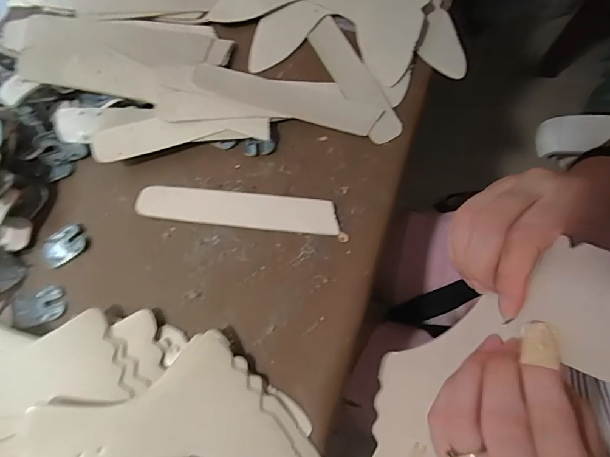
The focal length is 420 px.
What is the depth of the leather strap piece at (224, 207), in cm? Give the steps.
Endpoints: (135, 201), (337, 219)
True span ≈ 18.9 cm
Span in the image = √((337 − 135)² + (219 − 201)²) = 203 px
Distance from the camera = focal length × true span ÷ span in the image = 420 × 18.9 ÷ 203 = 39.1 cm
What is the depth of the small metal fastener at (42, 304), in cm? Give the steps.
Endpoints: (12, 319), (66, 302)
True span ≈ 5.0 cm
Span in the image = √((66 − 12)² + (319 − 302)²) = 57 px
Distance from the camera = focal length × true span ÷ span in the image = 420 × 5.0 ÷ 57 = 36.8 cm
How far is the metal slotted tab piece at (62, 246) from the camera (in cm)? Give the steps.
Endpoints: (42, 256), (84, 229)
True span ≈ 4.6 cm
Span in the image = √((84 − 42)² + (256 − 229)²) = 50 px
Distance from the camera = focal length × true span ÷ span in the image = 420 × 4.6 ÷ 50 = 38.6 cm
